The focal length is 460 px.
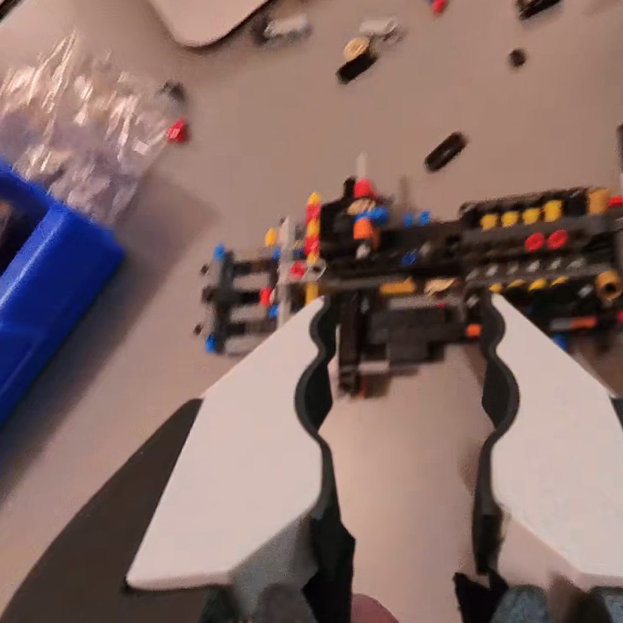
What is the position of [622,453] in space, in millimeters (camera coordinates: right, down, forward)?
(53, 24, 68)

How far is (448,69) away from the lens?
24.2cm

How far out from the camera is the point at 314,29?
0.963ft

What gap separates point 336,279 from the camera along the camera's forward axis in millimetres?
208

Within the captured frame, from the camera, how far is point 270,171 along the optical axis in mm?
275

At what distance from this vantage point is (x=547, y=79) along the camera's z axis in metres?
0.215

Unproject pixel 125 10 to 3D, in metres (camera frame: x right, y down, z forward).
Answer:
(-0.120, -0.208, 0.378)

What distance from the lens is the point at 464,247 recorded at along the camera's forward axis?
177 millimetres

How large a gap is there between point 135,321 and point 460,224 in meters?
0.187

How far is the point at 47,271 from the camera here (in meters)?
0.257

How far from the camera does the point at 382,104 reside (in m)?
0.255

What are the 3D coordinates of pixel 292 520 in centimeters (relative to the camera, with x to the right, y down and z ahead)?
(-0.2, 3.1, 6.8)

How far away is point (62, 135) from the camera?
0.354 m

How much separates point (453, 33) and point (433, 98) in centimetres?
4.1
